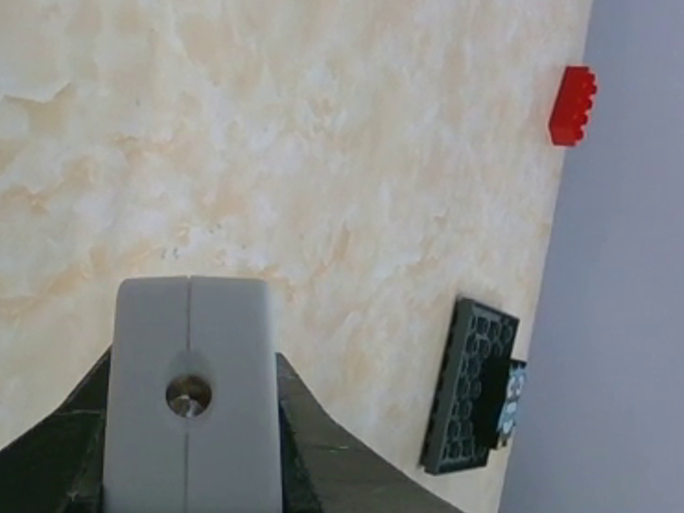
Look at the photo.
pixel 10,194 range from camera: 22.7 cm.
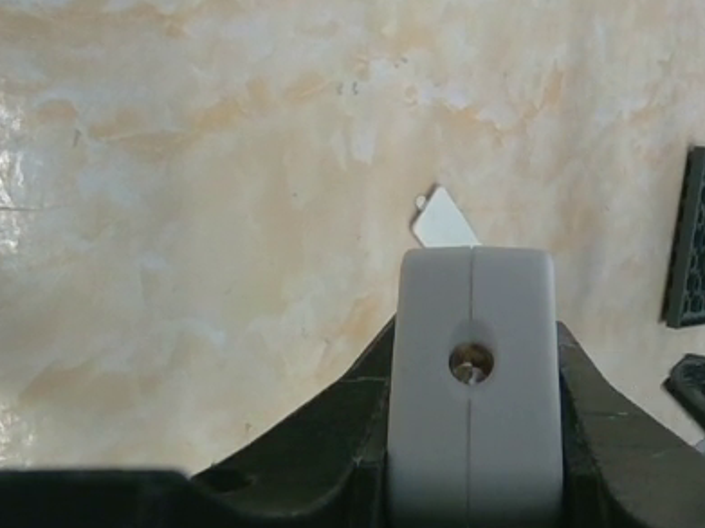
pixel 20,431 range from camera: 21.7 cm.
